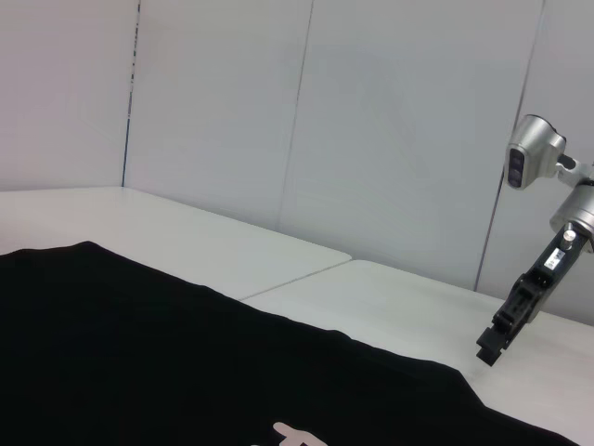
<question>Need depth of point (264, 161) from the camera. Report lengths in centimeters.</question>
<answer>Roughly 105.5 centimeters</answer>
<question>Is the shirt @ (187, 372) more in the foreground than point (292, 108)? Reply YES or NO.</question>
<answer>YES</answer>
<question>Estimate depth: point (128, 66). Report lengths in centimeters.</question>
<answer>Roughly 113.1 centimeters</answer>
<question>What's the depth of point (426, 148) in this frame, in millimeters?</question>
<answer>Roughly 918 millimeters</answer>
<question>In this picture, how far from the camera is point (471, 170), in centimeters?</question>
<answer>Roughly 89.1 centimeters</answer>
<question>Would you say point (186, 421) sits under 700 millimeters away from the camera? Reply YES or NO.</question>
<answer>YES</answer>
